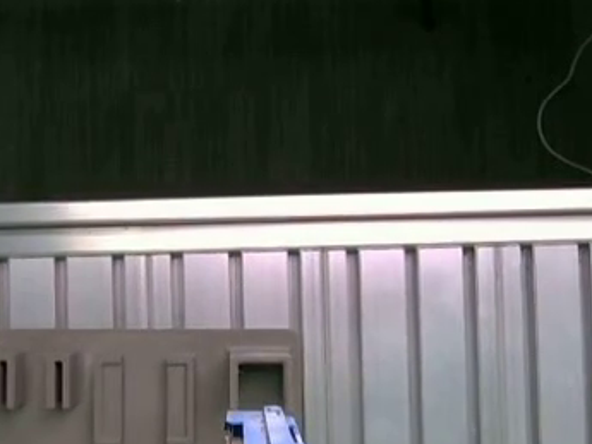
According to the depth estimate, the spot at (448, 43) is 135cm from the camera.
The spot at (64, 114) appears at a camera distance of 126cm.
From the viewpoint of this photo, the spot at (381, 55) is 133cm away.
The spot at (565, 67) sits 137cm from the camera.
